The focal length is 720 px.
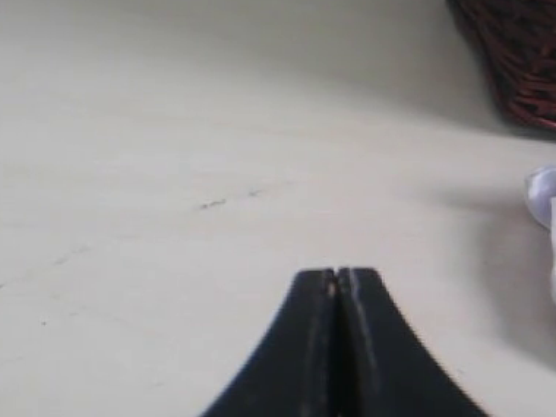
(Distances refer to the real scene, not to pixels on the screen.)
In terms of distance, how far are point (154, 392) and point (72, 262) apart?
80mm

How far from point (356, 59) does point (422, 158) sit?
119mm

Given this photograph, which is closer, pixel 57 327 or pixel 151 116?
pixel 57 327

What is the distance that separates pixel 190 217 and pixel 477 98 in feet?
0.794

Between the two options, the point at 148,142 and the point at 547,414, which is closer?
the point at 547,414

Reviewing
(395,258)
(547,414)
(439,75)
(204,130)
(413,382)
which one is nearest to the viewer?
(413,382)

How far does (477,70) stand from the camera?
1.758ft

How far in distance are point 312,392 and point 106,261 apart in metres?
0.278

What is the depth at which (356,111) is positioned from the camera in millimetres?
470

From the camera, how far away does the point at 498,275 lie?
1.221 ft

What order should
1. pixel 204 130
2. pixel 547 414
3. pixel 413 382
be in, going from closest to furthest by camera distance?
pixel 413 382
pixel 547 414
pixel 204 130

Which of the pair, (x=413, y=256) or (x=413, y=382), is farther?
(x=413, y=256)

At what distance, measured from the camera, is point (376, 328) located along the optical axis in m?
0.095

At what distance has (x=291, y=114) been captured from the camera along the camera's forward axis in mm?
457

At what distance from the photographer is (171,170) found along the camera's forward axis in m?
0.401

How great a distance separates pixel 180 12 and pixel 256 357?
48.3 centimetres

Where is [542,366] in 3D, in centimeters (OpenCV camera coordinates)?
(12.0, 7.1, 33.1)

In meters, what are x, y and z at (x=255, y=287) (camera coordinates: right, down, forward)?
(-0.010, 0.037, 0.346)

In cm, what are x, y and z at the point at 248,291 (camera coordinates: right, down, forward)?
(-1.4, 3.8, 34.4)

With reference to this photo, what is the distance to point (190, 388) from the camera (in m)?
0.303

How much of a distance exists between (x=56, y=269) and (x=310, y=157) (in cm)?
15.8

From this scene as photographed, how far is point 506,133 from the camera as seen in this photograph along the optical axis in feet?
1.557

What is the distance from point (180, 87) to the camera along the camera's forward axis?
0.463 metres
